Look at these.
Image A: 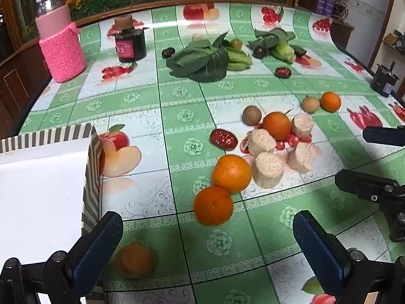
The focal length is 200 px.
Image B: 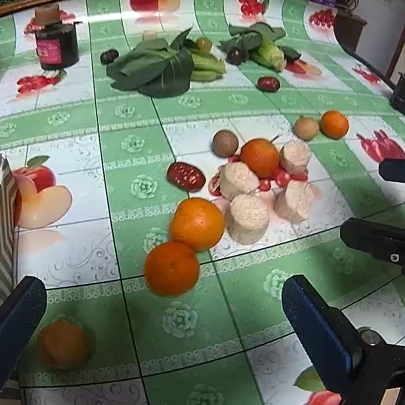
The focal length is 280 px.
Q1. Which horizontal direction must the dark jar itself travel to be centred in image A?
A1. right

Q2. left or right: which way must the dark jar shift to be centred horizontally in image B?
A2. right

